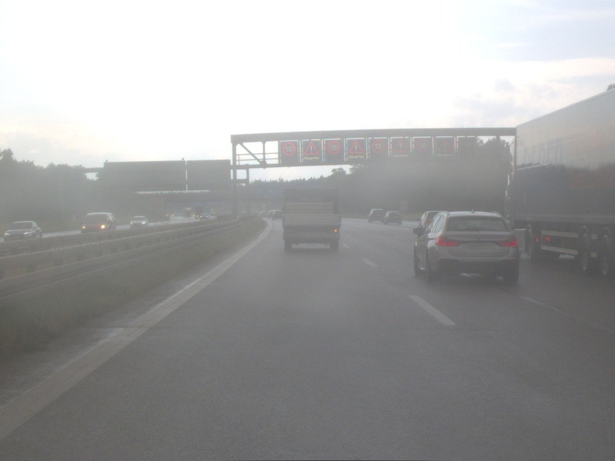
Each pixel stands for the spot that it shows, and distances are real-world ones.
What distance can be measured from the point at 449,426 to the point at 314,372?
337cm

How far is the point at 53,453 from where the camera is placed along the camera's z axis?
839 centimetres

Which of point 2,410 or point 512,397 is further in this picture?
point 512,397

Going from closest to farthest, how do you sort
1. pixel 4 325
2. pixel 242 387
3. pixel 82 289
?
pixel 242 387 → pixel 4 325 → pixel 82 289

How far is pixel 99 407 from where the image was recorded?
10.4 meters

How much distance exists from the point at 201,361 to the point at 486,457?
559cm

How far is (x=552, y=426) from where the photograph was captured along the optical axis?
30.9 feet

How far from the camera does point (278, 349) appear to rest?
566 inches

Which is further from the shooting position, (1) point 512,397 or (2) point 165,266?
(2) point 165,266

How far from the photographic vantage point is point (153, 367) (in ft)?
42.3

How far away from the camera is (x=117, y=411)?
396 inches

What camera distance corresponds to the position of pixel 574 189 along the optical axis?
2385 centimetres

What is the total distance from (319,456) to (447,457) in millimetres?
803

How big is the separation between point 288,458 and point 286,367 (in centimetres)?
494

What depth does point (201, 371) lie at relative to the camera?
12478 millimetres

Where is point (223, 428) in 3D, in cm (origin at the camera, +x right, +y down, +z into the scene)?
(-59, 137, 921)

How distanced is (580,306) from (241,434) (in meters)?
16.4

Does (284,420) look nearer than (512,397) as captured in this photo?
Yes

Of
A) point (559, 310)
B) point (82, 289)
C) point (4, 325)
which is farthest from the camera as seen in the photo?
point (559, 310)

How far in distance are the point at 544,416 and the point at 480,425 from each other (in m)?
0.62

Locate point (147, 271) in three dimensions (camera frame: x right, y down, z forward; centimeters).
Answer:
(-344, 86, 2828)

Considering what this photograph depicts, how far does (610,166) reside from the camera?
23.7m

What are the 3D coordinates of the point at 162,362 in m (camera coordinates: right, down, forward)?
(-1.45, 1.31, 13.22)
